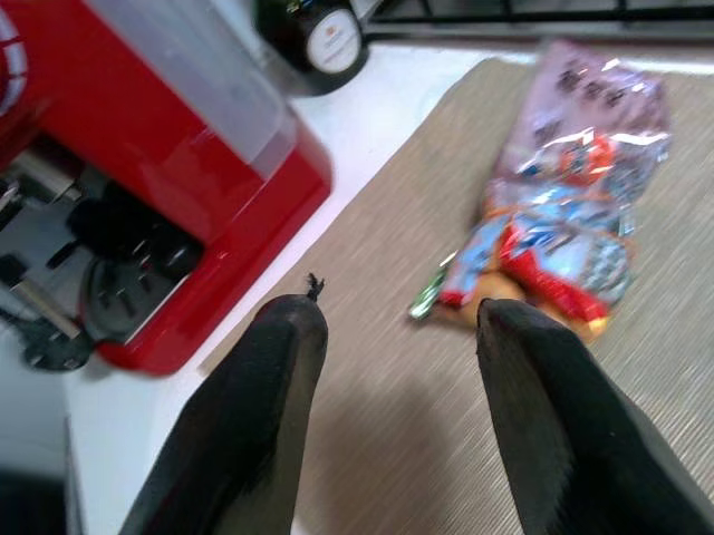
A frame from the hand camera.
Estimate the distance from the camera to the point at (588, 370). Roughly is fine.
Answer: It's 7 centimetres away.
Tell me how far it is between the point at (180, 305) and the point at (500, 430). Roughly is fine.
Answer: 31 centimetres or so.
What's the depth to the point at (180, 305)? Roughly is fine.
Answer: 35 centimetres or so.
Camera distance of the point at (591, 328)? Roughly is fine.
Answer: Its depth is about 18 centimetres.
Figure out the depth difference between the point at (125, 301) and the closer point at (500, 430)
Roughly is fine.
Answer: The point at (125, 301) is farther by 27 centimetres.
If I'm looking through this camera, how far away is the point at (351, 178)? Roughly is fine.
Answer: About 38 centimetres.
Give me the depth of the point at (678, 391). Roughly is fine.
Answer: 17 centimetres.
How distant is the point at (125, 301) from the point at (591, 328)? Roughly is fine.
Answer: Just about 34 centimetres.
